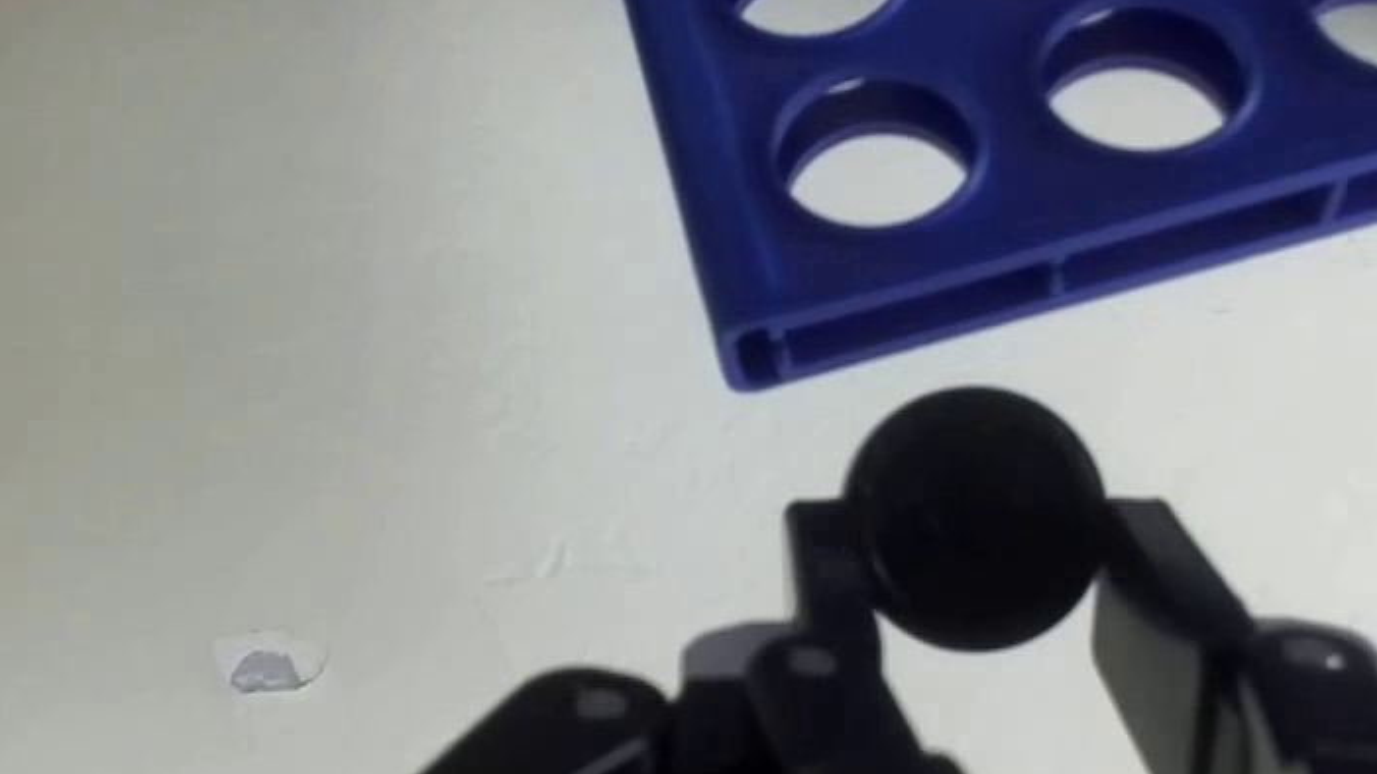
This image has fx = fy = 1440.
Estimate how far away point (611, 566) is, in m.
0.311
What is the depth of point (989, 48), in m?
0.187
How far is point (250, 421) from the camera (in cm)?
30.0
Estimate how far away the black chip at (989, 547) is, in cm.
16.4
